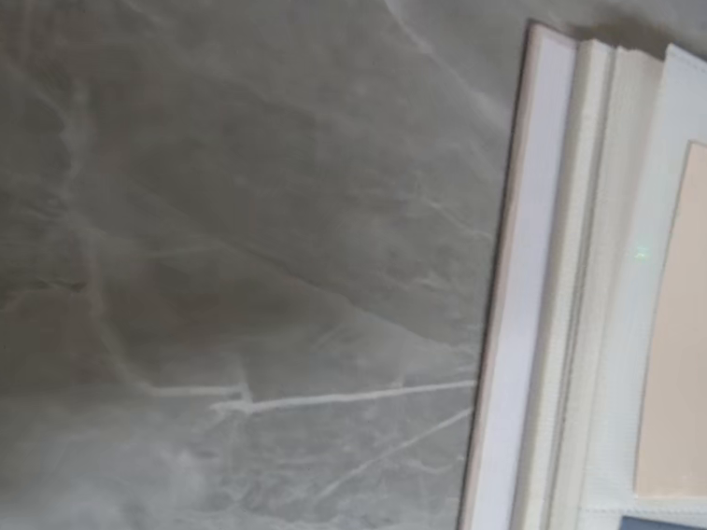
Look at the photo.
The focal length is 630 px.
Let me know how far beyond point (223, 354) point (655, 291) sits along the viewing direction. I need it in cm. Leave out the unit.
3.9
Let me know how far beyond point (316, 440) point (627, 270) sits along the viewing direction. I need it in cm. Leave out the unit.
2.8
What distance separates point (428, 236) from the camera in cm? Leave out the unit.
15.6
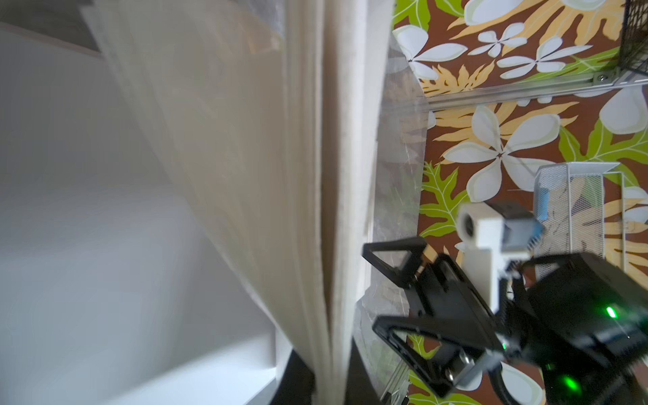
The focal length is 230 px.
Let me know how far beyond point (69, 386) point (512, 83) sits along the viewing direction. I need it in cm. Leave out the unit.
48.5
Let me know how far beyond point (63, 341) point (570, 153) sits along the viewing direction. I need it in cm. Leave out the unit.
44.2
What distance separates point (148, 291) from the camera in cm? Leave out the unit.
12.9
